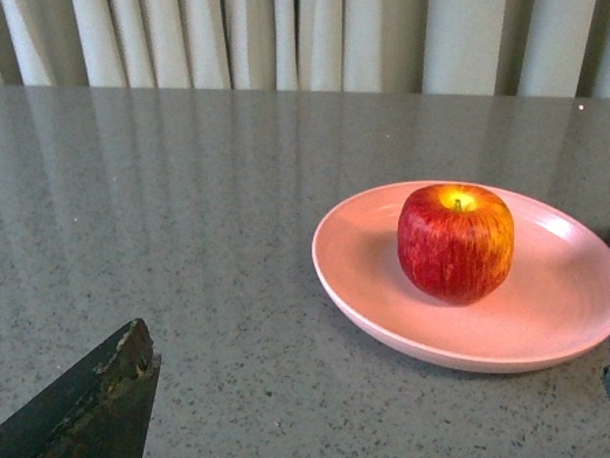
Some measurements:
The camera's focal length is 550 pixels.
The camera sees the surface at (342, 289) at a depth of 33.6 centimeters.
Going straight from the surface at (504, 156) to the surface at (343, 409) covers 37.0 centimeters.
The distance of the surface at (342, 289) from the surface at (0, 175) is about 35.8 centimeters.
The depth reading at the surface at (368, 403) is 27.6 centimeters.
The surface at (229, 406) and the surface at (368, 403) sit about 7.0 centimeters from each other.
